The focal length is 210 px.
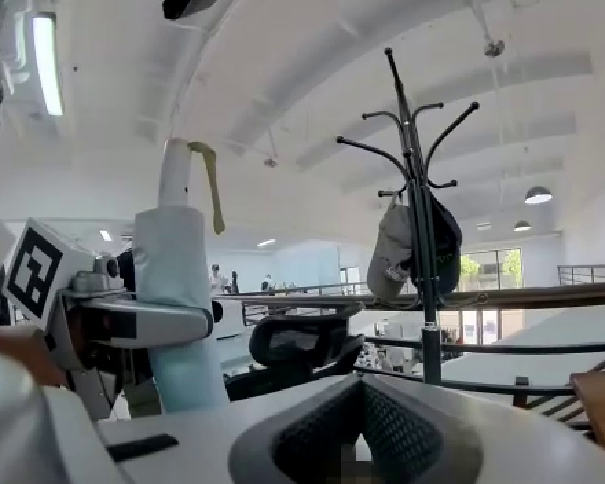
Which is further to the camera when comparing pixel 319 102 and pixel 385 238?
pixel 319 102

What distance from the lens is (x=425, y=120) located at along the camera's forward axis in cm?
305.4

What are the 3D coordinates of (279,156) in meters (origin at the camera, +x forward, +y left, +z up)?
(4.211, 0.487, 1.704)

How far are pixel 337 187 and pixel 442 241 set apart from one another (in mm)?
5136

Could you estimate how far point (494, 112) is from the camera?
7.477 feet

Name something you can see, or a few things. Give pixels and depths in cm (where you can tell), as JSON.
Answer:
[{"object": "coat stand", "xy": [425, 301], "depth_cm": 47.2}, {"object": "yellowish strap", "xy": [212, 182]}, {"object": "grey cap", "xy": [391, 253], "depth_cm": 54.0}, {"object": "dark bag", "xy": [444, 245], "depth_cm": 49.5}]

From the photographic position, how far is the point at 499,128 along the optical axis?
2486 mm

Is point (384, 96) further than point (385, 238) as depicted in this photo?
Yes

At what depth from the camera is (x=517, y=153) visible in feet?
8.79

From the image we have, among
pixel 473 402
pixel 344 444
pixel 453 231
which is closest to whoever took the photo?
pixel 473 402

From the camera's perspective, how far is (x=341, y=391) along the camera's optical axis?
0.08 meters

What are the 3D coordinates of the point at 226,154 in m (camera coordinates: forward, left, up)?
(4.114, 1.519, 1.705)

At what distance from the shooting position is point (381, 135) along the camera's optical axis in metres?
3.53

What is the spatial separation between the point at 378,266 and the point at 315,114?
340.9cm

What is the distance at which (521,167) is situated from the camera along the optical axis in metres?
2.87

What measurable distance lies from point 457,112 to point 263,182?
4.07m

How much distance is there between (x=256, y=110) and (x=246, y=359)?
344.6cm

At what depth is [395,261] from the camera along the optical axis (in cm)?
53.1
